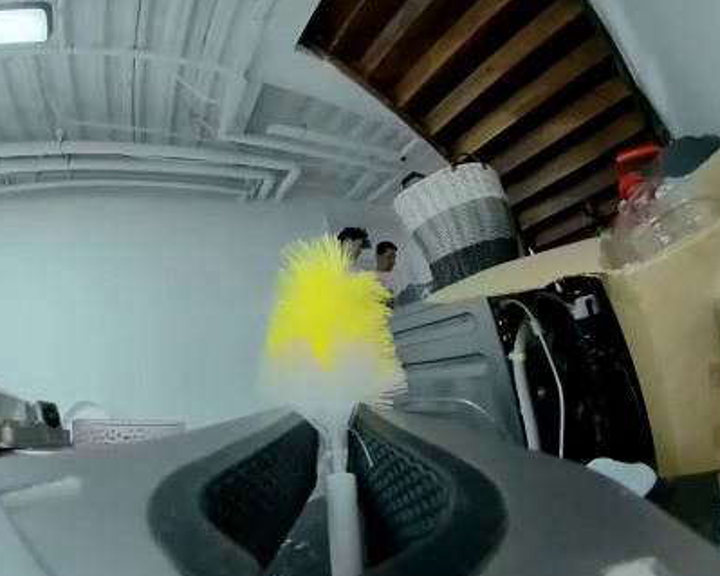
### Say the depth of point (367, 74).
A) 1.41 m
B) 0.70 m
A

### Tell me the distance between point (147, 255) and point (289, 109).
A) 1.52 m
B) 0.44 m
C) 0.82 m
A

### How far away does point (311, 109) sit from the point where this was shot?
A) 3.73 m
B) 1.82 m
C) 0.89 m
B

### In this picture, how far from the camera is point (148, 250)?
A) 1.66 m
B) 1.12 m
A

### Which of point (147, 255) or point (212, 212) is the shorter distance from the camera?
A) point (212, 212)
B) point (147, 255)
B

### Estimate the distance from the camera to point (159, 212).
A) 0.99 m
B) 3.19 m
C) 1.77 m
C

### Give me the range from the camera to point (289, 109).
A) 6.54 m
B) 1.75 m
C) 3.39 m
B

